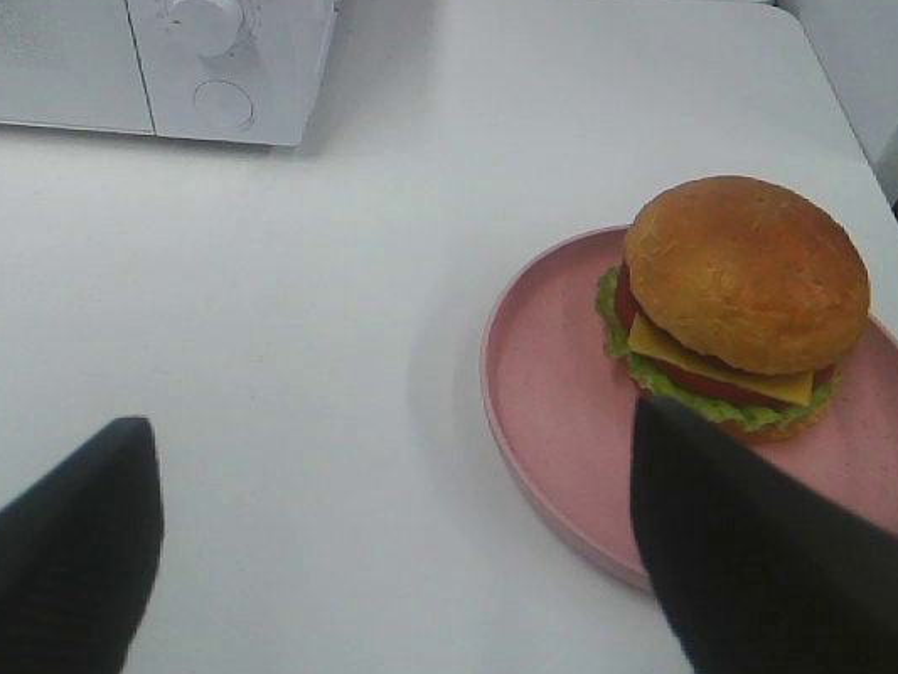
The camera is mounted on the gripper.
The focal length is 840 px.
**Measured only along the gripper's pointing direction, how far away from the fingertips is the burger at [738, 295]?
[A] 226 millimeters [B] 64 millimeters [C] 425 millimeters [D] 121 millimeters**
A

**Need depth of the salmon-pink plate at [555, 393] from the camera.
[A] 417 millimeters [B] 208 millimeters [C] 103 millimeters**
A

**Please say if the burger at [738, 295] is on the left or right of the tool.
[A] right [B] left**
A

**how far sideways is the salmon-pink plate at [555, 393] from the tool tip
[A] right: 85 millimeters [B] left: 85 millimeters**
A

